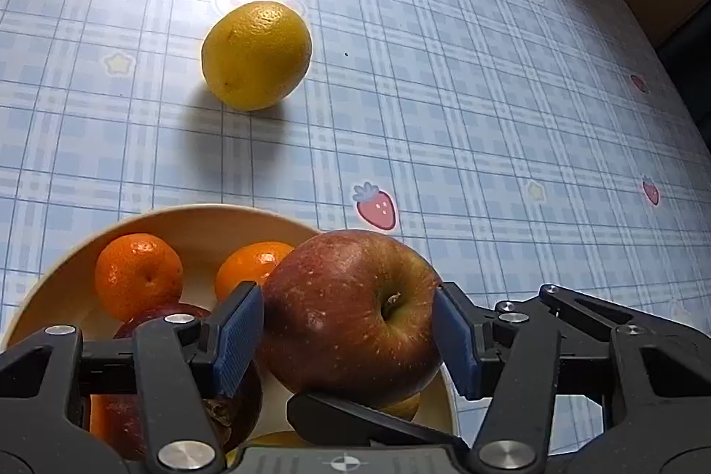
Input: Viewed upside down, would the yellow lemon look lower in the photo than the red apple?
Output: Yes
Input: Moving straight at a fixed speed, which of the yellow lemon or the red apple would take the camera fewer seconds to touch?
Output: The red apple
